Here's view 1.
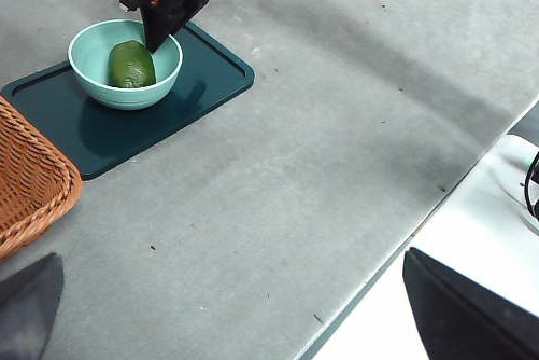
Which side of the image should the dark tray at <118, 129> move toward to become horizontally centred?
right
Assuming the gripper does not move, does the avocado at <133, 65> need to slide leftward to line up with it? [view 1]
no
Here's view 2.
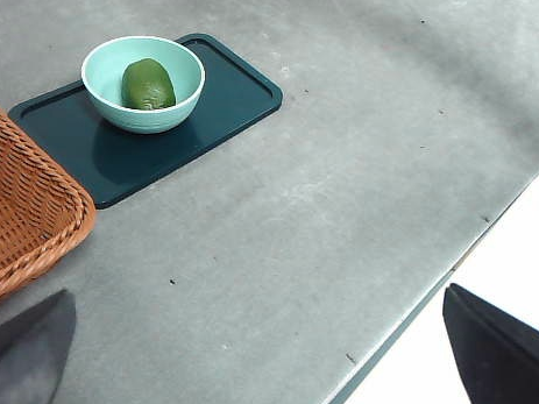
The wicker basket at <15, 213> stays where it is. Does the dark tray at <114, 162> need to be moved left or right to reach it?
left
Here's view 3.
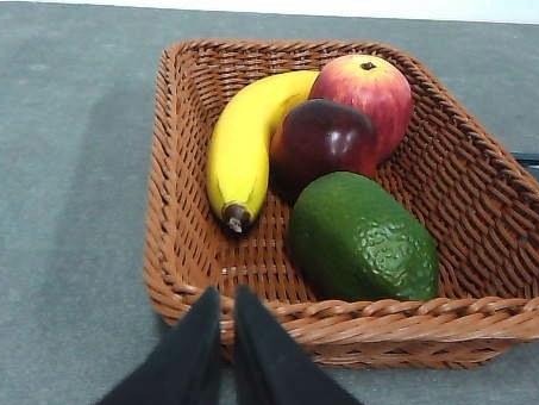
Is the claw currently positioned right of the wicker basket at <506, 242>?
no
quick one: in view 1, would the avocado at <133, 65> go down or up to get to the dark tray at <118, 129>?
down
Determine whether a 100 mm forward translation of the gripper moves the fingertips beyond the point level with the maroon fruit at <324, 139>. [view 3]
no
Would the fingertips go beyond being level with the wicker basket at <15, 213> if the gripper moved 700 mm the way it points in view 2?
yes
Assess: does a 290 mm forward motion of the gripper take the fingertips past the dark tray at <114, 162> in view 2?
no
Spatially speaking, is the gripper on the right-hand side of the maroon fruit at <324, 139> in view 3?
no
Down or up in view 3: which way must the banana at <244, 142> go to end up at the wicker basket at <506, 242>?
down
